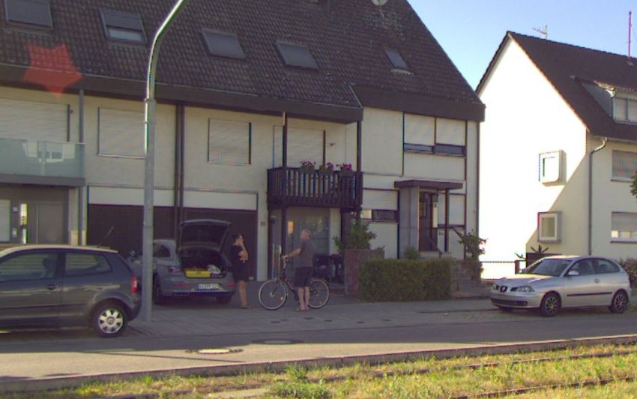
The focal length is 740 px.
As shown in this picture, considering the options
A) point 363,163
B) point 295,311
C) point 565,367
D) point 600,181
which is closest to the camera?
point 565,367

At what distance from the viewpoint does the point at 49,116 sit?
21410 millimetres

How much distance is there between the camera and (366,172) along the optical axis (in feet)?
86.7

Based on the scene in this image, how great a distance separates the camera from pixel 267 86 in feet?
77.1

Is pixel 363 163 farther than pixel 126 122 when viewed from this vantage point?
Yes

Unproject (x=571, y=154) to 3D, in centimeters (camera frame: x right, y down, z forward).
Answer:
(1109, -191, 3211)

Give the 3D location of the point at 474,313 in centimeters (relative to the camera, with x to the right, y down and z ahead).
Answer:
(347, 243, 1626)

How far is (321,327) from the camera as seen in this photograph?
13.1 metres

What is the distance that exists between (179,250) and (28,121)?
6845 mm

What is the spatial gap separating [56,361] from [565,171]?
27538 mm

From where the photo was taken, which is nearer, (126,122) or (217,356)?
(217,356)

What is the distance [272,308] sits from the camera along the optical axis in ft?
51.9

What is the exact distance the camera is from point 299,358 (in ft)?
29.3

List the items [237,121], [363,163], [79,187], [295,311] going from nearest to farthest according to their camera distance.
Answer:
[295,311], [79,187], [237,121], [363,163]

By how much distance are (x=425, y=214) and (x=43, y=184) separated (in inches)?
530

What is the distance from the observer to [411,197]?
2623cm

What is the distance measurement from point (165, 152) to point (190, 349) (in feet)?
45.0

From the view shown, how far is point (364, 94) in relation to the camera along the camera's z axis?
26246 millimetres

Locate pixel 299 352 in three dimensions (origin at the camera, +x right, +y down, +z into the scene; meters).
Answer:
(-0.23, 1.80, 8.98)

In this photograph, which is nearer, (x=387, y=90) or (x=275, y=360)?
(x=275, y=360)

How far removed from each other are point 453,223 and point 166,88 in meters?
12.3

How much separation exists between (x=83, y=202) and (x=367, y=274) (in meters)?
8.68

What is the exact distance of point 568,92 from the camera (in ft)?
108
